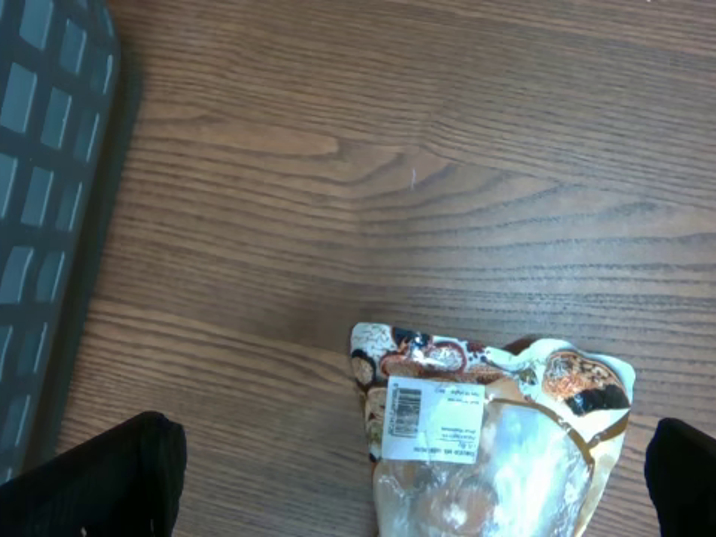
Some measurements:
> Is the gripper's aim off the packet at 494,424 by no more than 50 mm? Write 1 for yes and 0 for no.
0
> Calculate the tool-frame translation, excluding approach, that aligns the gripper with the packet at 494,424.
Right 43 mm, down 104 mm
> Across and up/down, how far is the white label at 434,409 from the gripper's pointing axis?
Right 13 mm, down 95 mm
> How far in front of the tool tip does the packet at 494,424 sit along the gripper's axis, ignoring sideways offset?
113 mm
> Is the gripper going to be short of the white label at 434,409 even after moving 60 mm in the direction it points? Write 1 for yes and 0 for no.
1
